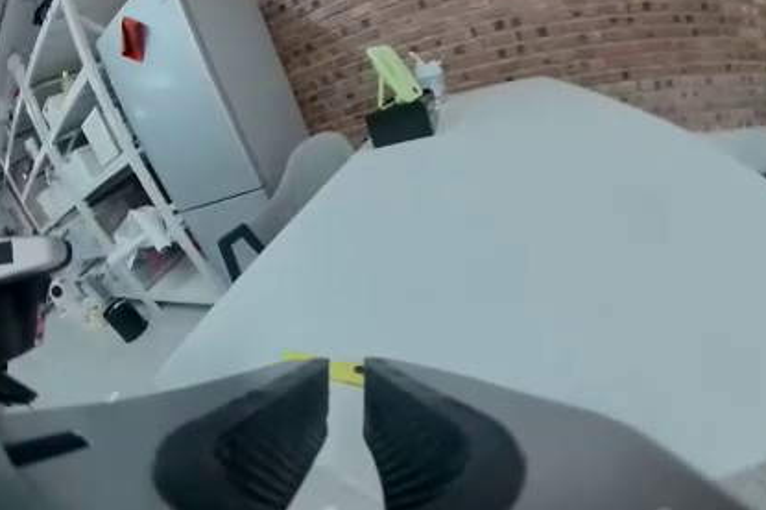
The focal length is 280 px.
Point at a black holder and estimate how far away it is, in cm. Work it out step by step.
Pixel: (399, 124)
Edge pixels: (367, 129), (428, 116)
Apparent size = √((428 - 367)² + (129 - 116)²) = 62 px
Physical size ≈ 13.9 cm
Depth = focal length × physical size / apparent size = 280 × 13.9 / 62 = 62.8 cm
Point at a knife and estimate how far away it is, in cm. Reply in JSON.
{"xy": [344, 372], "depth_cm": 17.0}
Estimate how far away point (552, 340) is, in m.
0.138
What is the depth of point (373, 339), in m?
0.188
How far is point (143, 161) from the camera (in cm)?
109.6
